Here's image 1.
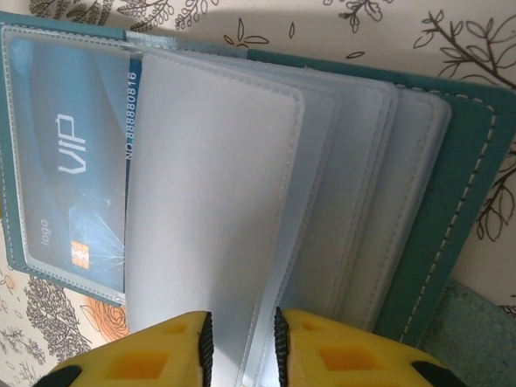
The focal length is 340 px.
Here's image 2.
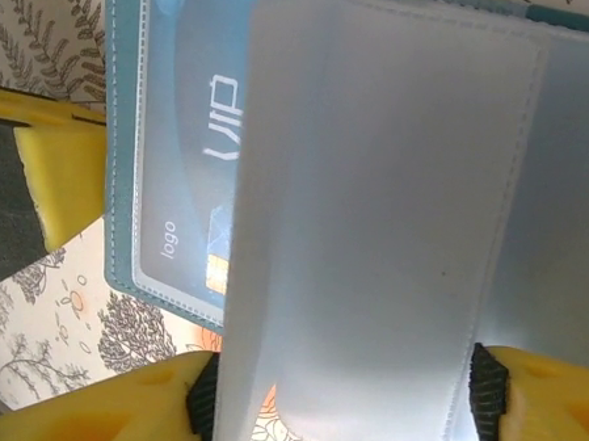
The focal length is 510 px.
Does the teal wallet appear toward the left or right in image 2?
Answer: Right.
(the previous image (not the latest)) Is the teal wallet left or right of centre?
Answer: Right.
